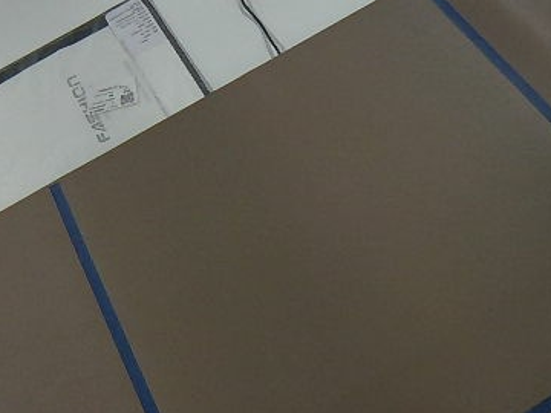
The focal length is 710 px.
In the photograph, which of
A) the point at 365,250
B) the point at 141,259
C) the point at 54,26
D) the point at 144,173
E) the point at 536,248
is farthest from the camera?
the point at 54,26

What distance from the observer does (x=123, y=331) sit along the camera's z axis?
58.6 centimetres

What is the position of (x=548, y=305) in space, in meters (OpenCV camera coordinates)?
(0.202, 0.073, 0.511)

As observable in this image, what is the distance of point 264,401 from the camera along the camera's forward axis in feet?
1.737

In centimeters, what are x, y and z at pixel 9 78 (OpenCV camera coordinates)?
(-32.3, -15.6, 90.7)

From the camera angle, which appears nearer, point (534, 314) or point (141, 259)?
point (534, 314)

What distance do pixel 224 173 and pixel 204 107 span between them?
0.258 feet

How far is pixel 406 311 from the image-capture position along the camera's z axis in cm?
53.6

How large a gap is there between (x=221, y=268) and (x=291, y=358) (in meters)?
0.101

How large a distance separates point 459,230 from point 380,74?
176 mm

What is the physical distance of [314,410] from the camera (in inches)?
20.35

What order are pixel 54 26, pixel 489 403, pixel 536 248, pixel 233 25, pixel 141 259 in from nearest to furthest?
pixel 489 403
pixel 536 248
pixel 141 259
pixel 233 25
pixel 54 26

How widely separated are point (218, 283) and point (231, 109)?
175 mm

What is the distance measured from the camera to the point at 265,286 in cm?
57.4

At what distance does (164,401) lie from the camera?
21.60 inches

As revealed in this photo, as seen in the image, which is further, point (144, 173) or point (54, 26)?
point (54, 26)

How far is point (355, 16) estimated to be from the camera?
2.265 ft

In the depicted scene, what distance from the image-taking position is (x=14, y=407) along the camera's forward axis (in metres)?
0.576

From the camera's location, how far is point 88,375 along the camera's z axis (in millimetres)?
574

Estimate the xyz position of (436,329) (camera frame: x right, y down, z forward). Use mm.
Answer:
(121, 92, 523)

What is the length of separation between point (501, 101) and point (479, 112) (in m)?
0.021

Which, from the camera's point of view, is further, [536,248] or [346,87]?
[346,87]

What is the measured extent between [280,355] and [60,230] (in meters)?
0.238
